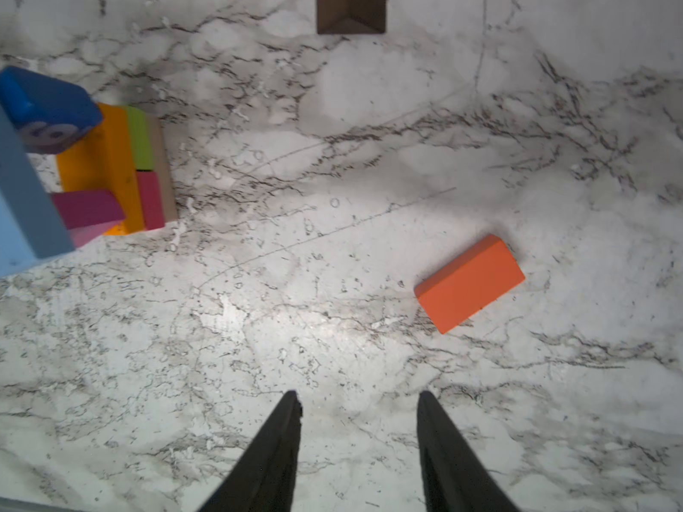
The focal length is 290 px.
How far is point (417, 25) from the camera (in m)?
0.16
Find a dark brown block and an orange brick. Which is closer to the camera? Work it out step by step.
Dark brown block: pixel (344, 15), depth ~ 14.4 cm
Orange brick: pixel (473, 281), depth ~ 17.3 cm
Compare the depths: 14.4 < 17.3
Answer: dark brown block
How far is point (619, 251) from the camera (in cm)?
18.1
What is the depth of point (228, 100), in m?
0.17
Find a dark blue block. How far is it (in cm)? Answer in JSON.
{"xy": [53, 113], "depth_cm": 11.1}
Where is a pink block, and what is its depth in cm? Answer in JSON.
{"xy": [90, 211], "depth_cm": 12.5}
